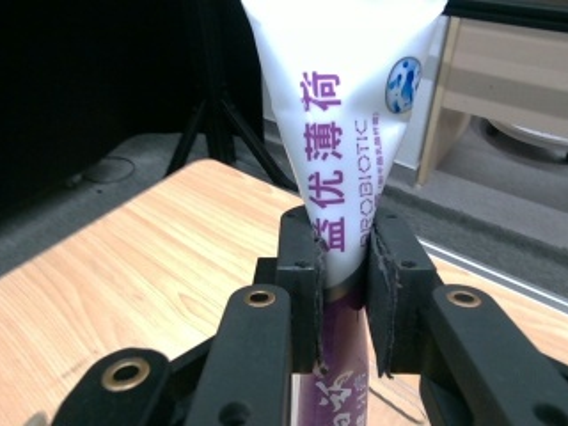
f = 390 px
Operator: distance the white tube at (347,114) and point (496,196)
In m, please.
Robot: ~1.513 meters
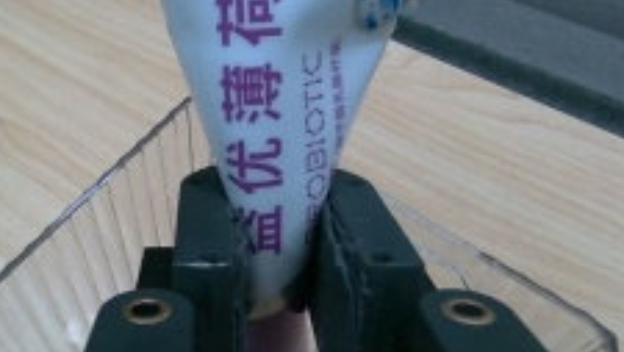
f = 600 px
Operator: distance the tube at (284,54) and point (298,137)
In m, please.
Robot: ~0.012 meters
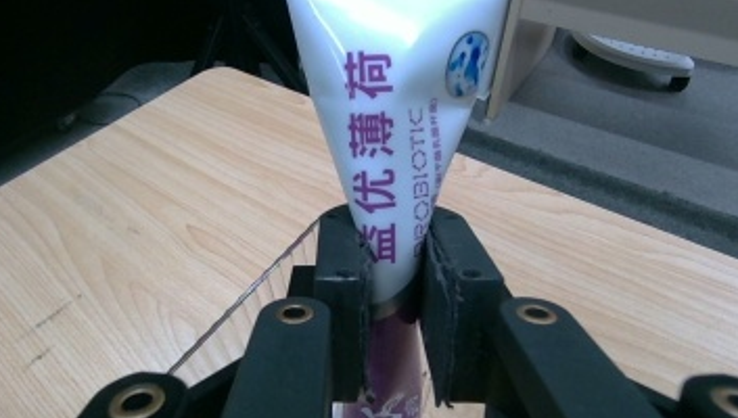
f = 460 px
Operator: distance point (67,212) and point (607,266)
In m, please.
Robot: ~0.383 meters
